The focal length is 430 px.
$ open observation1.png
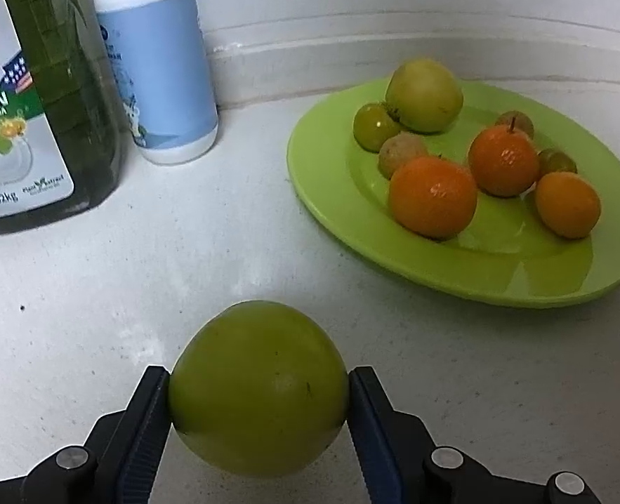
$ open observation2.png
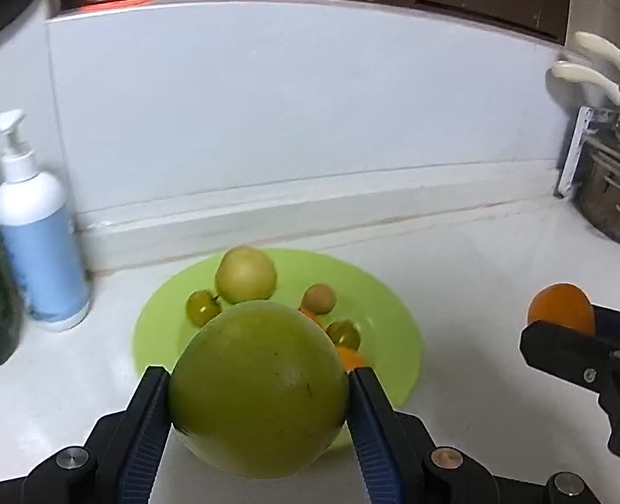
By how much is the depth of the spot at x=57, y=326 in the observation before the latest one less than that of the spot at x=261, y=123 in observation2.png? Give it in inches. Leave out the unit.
8.9

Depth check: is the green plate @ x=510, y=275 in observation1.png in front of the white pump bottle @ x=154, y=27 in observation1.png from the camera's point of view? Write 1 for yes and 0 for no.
1

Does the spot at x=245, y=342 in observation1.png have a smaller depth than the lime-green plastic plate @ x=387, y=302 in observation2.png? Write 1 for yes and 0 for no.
1

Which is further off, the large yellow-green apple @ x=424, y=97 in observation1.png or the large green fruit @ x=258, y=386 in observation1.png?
large yellow-green apple

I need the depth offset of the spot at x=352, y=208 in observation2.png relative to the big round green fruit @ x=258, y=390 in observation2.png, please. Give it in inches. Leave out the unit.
15.6

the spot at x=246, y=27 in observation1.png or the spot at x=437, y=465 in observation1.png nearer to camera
spot at x=437, y=465 in observation1.png

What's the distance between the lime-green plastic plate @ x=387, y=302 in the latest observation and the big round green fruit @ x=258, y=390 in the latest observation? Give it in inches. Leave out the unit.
11.2

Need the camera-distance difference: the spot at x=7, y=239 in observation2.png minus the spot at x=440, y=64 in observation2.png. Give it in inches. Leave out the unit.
-7.6

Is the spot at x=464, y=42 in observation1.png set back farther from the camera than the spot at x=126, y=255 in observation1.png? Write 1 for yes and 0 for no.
1

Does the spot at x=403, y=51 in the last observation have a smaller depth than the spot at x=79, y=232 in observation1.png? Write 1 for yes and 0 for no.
0

